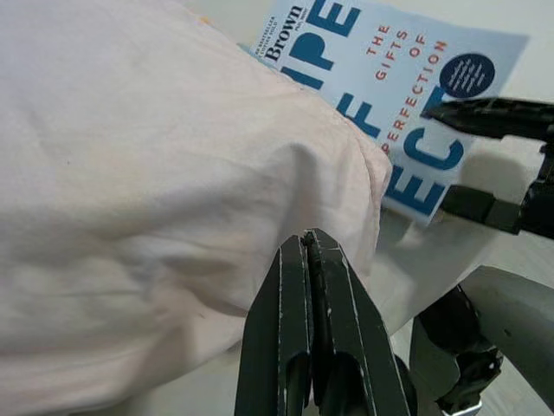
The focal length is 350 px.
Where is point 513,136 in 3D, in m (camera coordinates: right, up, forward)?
(0.159, 0.049, 0.238)

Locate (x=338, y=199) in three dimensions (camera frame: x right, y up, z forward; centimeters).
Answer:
(2.7, 0.4, 16.2)

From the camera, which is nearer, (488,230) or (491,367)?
(488,230)

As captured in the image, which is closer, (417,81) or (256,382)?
(256,382)

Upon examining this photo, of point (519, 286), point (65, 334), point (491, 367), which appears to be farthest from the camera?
point (491, 367)

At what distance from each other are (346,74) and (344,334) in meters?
0.263

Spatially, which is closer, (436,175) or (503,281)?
(436,175)

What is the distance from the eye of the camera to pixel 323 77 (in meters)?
0.294

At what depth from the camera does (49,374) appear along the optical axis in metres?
0.139

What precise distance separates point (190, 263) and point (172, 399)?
95 mm

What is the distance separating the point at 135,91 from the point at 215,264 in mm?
81

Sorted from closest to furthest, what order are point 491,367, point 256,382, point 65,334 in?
point 256,382
point 65,334
point 491,367

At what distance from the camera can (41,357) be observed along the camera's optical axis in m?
0.133

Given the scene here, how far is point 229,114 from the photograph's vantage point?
15.5 cm

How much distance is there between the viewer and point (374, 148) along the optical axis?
0.616 ft

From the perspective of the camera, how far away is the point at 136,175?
0.128 m

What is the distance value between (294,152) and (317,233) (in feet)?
0.211

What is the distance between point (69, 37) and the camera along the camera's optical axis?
0.519ft

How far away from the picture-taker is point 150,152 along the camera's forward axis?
13.2cm

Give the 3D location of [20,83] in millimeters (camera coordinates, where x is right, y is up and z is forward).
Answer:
(-98, 48, 135)

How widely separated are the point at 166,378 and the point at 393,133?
22.7 centimetres

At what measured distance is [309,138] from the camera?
0.164 meters

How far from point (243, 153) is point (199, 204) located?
0.028 metres
